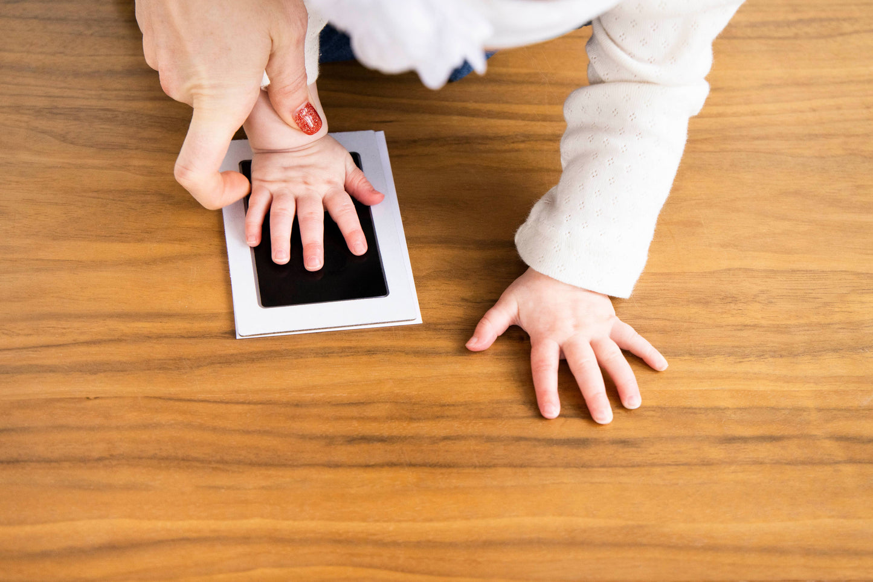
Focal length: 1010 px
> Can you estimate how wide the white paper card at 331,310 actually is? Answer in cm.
It's about 11.0 centimetres across.
